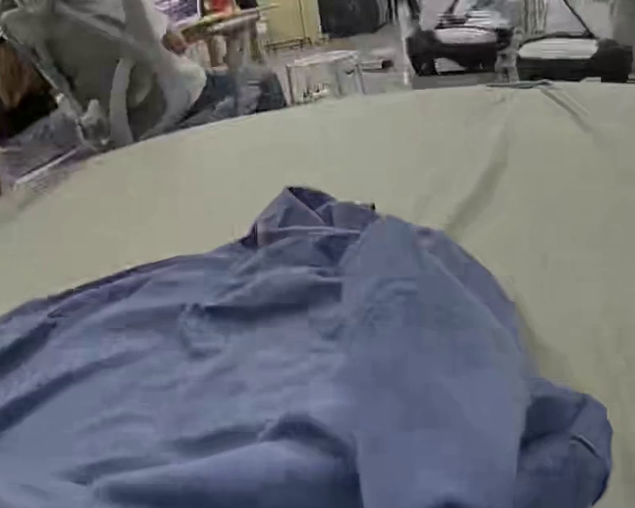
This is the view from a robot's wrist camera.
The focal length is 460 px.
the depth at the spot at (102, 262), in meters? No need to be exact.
0.58 m
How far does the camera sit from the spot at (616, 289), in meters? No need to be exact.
0.30 m
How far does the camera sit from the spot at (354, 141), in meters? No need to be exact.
0.73 m
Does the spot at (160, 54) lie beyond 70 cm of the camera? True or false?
True
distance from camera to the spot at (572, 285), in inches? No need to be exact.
12 in
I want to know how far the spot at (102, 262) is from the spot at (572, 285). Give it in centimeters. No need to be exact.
55 cm
